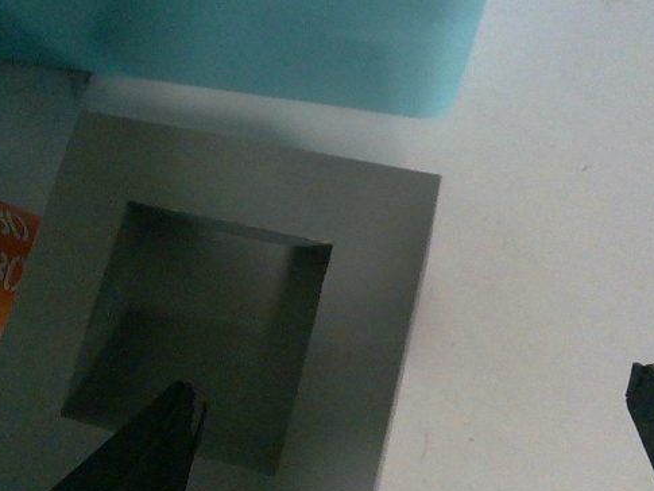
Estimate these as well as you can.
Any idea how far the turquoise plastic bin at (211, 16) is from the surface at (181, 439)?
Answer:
Looks like 122 millimeters.
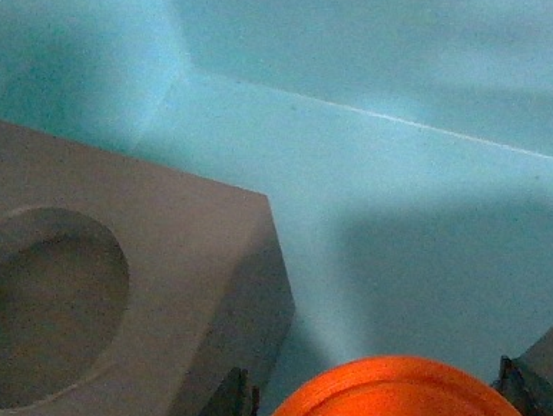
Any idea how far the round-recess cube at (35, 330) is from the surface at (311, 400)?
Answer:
Looks like 91 millimeters.
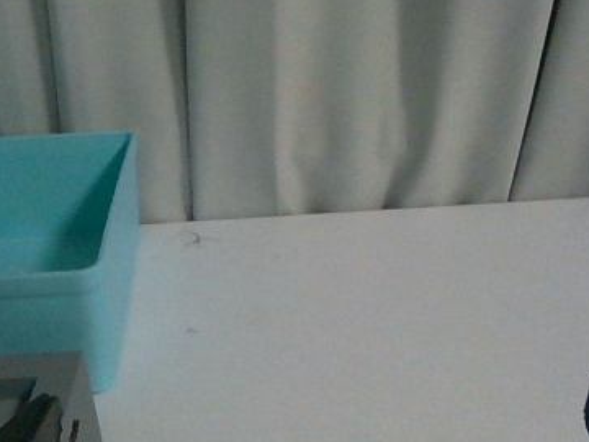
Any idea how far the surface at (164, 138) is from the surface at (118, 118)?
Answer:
Looks like 45 millimeters.
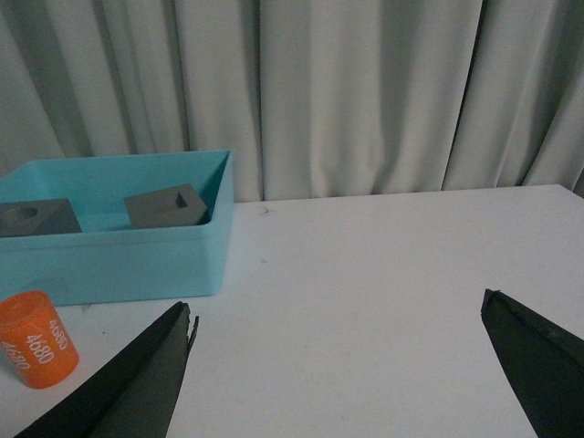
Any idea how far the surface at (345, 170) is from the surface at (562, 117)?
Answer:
Looks like 354 millimeters.
